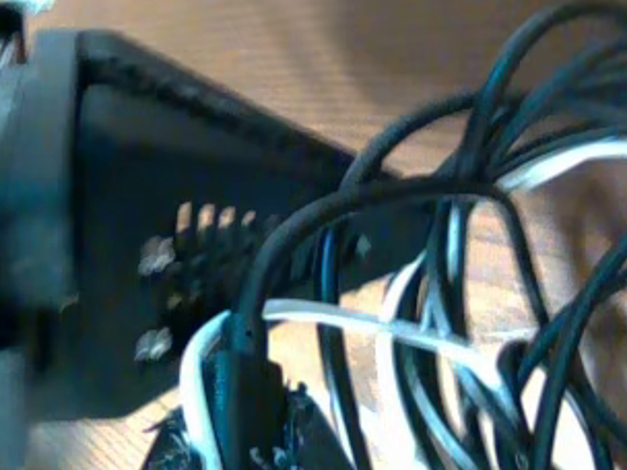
The spot at pixel (234,411) is at a depth of 3.3 inches.
The z-distance from the camera to the spot at pixel (314,93) is 10.1 inches.
The spot at pixel (17,223) is at a depth of 3.5 inches.
Of the spot at pixel (267,448) and the spot at pixel (316,7), the camera is farther from the spot at pixel (316,7).
The spot at pixel (186,304) sits 5.0 inches from the camera.
Going straight from the spot at pixel (314,93) to the spot at pixel (17,223) covers 7.1 inches.
In this image, the depth of the spot at pixel (545,7) is roughly 7.6 inches.
